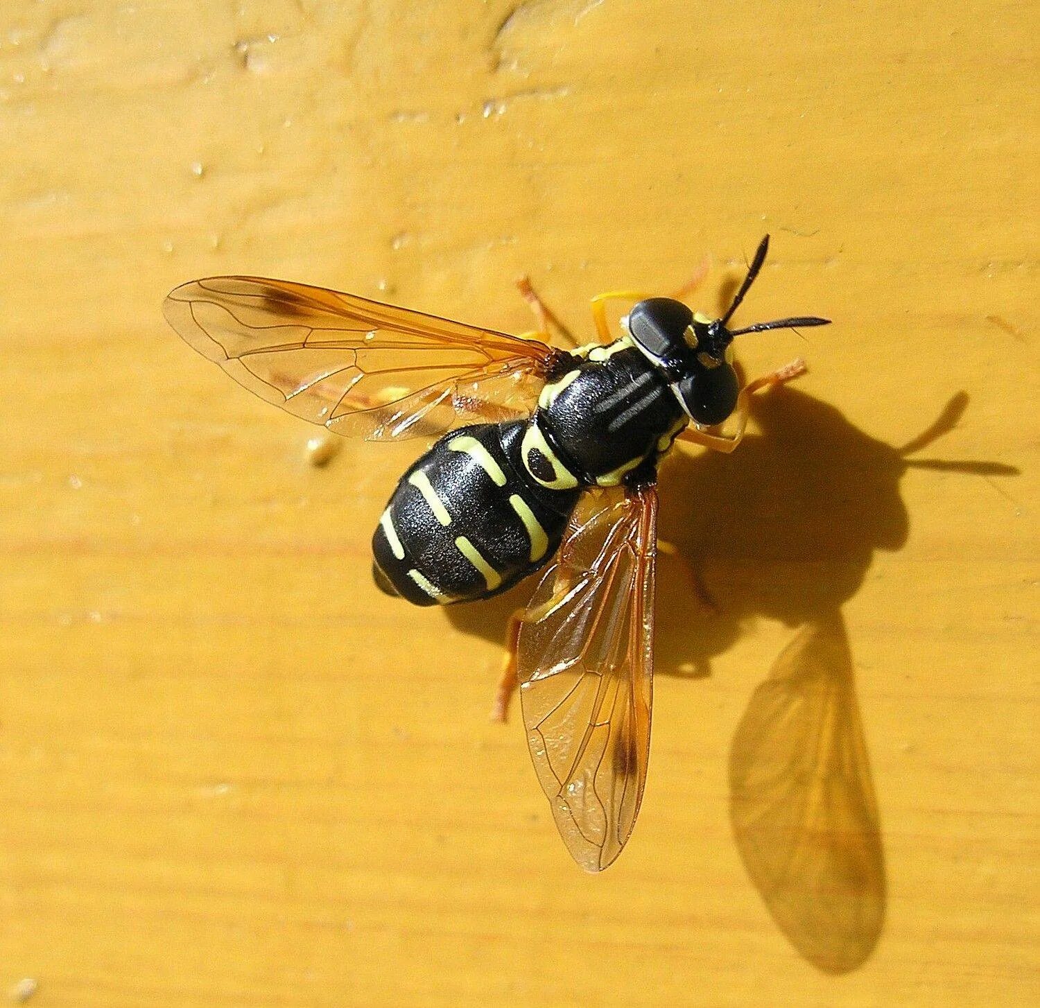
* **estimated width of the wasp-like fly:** 2 cm
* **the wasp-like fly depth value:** 4 cm
